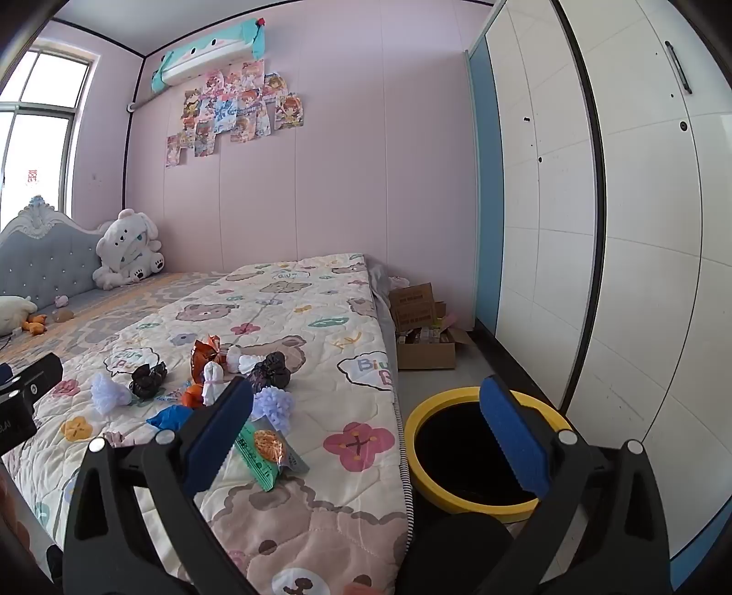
Input: Between the spot at (471, 84) and the spot at (512, 230), which is nearer the lens? Use a full sentence.
Output: Looking at the spot at (512, 230) and the spot at (471, 84), what sits nearer the lens is the spot at (512, 230).
Input: Is it more than 200 centimeters from the camera to the spot at (307, 177)?
Output: No.
Input: Order the spot at (244, 471) and the spot at (423, 193) by distance to the camera: which is closest? Use a full sentence.
Output: In this photo, of the spot at (244, 471) and the spot at (423, 193), the one closer to the camera is the spot at (244, 471).
Input: Is the spot at (558, 217) less than 41 centimeters out from the lens?
Output: No.
Input: Depth to the spot at (233, 465), please. Use a full sentence.
Output: The picture puts the spot at (233, 465) at a depth of 25 centimeters.
